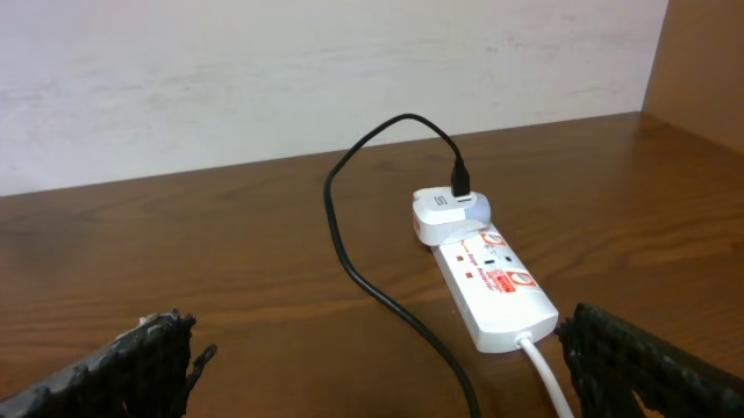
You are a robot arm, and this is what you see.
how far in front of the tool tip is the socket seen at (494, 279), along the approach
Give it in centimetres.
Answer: approx. 18 cm
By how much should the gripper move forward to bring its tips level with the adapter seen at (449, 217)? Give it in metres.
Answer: approx. 0.23 m
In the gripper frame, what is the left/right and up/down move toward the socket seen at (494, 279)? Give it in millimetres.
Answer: right: 99 mm, down: 105 mm
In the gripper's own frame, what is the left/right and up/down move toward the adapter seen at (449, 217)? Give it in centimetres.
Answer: right: 7 cm, down: 8 cm
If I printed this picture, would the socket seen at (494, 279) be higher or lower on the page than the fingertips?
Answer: higher
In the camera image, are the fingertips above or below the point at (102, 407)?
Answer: above
